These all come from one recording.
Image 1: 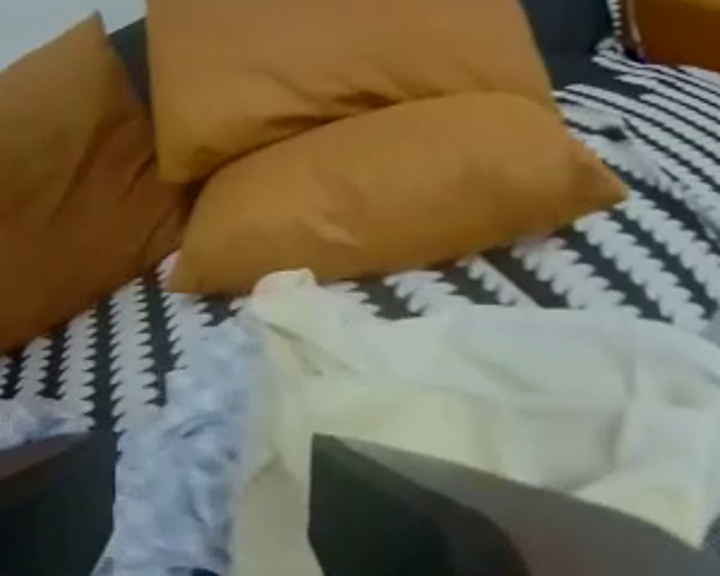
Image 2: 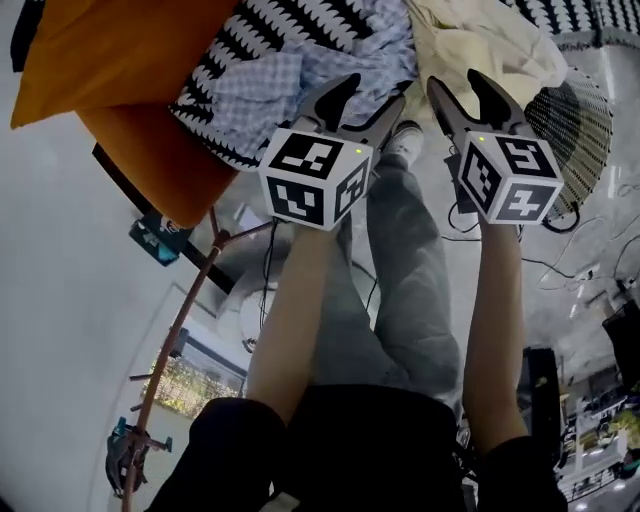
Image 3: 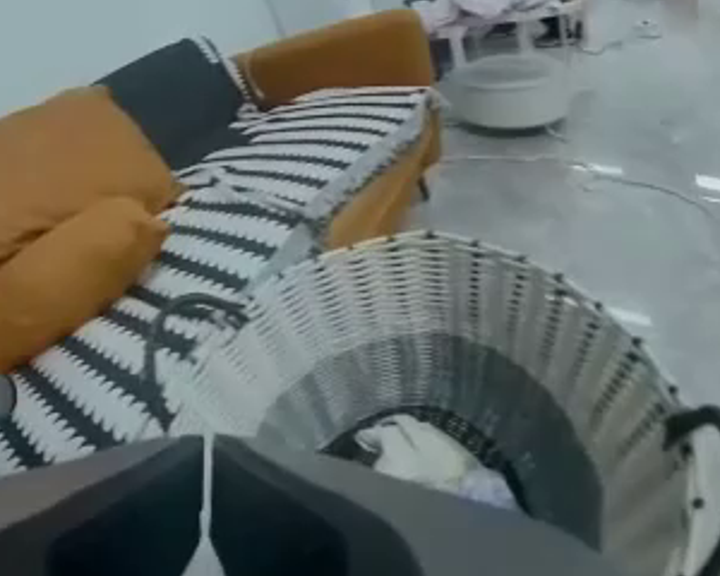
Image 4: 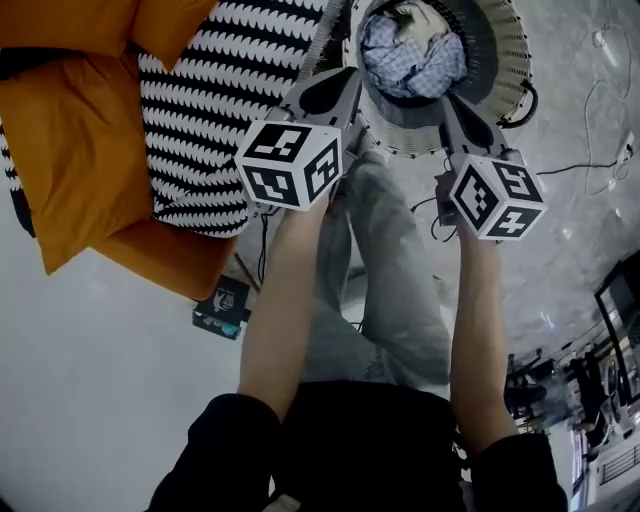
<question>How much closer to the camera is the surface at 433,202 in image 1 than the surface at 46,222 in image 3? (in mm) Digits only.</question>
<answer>88</answer>
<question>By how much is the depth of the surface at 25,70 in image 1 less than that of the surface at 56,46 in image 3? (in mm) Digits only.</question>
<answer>267</answer>
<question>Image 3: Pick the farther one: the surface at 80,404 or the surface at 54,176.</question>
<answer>surface at 54,176</answer>
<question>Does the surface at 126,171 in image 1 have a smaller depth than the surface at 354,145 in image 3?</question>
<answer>Yes</answer>
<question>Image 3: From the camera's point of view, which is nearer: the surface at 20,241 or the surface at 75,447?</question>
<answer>surface at 75,447</answer>
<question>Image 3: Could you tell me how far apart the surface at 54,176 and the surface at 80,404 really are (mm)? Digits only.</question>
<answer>364</answer>
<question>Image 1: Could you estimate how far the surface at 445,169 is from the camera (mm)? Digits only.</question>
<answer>279</answer>
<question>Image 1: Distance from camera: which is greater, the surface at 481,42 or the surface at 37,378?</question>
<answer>surface at 481,42</answer>
